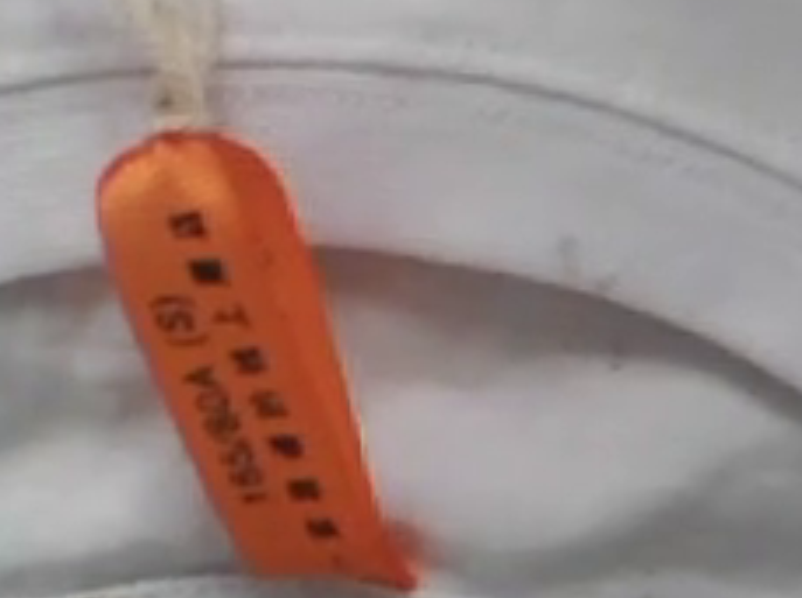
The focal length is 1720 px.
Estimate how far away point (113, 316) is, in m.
0.167
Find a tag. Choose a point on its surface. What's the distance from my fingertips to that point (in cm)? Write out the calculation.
Where the fingertips would meet: pixel (616, 556), depth ≈ 12.0 cm
Tag: pixel (215, 271), depth ≈ 15.0 cm
Forward = object depth - fingertip depth = 15.0 - 12.0 = 3.0 cm
Right of the fingertips ≈ -3.4 cm
Down from the fingertips ≈ -1.7 cm
Straight-line distance = sqrt(forward^2 + right^2 + down^2) = sqrt(3.0^2 + (-3.4)^2 + (-1.7)^2) = 4.8 cm
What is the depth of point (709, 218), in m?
0.166
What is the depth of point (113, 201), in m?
0.149
